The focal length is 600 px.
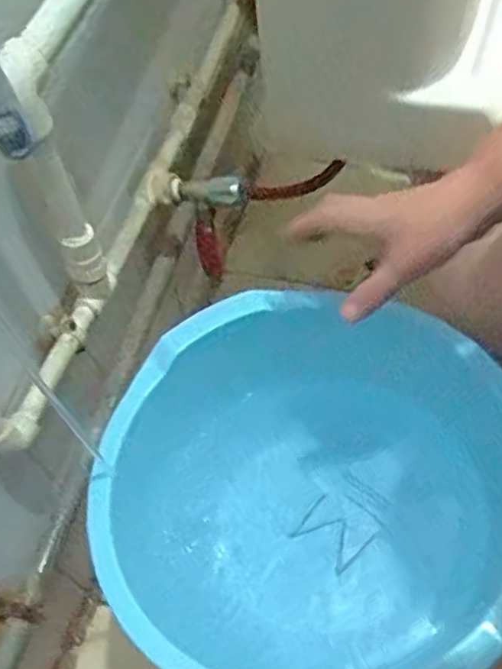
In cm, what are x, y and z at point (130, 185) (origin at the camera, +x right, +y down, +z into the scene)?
(-13.6, -15.9, 81.3)

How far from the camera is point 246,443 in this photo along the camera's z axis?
1.968ft

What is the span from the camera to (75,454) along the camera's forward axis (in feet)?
2.254

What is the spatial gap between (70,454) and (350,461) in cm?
31.4

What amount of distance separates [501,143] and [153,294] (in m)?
0.529

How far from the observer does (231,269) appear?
112.9 cm

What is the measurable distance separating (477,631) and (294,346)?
342 millimetres

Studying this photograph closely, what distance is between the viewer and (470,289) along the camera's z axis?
67.0 cm

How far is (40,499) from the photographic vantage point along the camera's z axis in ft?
2.191

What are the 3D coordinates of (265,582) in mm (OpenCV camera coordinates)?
(13, 230, 521)

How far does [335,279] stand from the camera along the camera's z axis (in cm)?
114.6

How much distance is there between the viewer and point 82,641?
732 mm

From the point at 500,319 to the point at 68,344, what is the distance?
45.7 centimetres

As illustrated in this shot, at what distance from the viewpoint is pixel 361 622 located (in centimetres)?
45.9

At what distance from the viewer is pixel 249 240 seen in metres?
1.139

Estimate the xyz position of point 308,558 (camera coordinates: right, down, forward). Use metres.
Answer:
(0.054, 0.212, 0.534)
